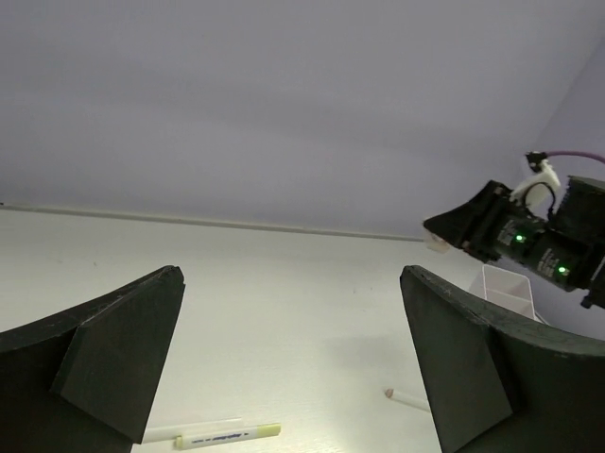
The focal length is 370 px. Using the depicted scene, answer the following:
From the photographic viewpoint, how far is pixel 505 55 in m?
0.789

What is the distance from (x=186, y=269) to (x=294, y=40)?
455mm

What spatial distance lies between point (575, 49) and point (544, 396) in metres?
1.047

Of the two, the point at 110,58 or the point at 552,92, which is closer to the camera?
the point at 110,58

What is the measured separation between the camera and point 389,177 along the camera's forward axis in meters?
0.899

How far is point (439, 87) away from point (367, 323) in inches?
20.65

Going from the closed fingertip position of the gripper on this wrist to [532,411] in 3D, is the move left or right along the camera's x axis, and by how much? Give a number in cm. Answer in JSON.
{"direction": "right", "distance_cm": 4.7}

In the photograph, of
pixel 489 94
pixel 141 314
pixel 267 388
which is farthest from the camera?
pixel 489 94

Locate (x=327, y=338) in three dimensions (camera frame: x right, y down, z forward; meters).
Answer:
(0.037, 0.176, 0.610)

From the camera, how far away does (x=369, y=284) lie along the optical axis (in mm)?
769

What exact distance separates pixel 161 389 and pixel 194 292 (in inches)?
7.18

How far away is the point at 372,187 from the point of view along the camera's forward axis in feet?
2.959

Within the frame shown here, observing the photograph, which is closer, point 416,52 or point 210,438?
point 210,438

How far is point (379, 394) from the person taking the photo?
54.4 cm

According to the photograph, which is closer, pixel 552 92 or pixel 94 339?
pixel 94 339

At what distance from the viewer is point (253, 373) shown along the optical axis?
0.514m

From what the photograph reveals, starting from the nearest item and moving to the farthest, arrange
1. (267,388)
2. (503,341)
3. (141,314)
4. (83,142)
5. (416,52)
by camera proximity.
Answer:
(503,341)
(141,314)
(267,388)
(83,142)
(416,52)

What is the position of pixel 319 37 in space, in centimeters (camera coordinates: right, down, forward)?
(2.7, -35.7, 67.3)

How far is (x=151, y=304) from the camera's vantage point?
121 mm

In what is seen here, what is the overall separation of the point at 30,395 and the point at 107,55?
0.683 metres

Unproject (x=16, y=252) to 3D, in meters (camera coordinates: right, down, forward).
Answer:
(-0.454, 0.032, 0.575)

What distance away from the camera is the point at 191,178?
767mm

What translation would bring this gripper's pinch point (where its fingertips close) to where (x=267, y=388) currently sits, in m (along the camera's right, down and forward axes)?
(-0.045, 0.197, 0.352)

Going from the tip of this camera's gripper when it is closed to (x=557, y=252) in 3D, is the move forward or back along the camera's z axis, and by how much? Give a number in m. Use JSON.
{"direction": "forward", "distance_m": 0.261}

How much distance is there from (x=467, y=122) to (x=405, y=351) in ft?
1.833

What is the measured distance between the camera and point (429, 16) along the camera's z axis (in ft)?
2.305

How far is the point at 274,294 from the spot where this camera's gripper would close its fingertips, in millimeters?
522
